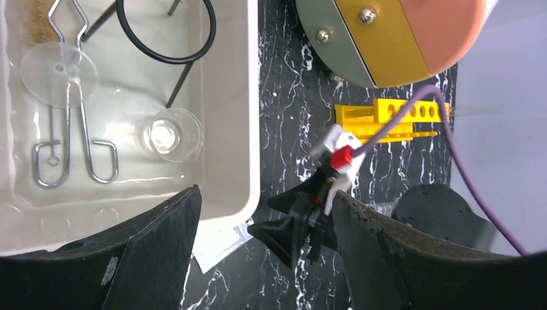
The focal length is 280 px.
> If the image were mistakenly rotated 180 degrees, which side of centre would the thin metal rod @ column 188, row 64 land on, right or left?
right
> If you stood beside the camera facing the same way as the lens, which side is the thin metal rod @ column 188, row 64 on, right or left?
left
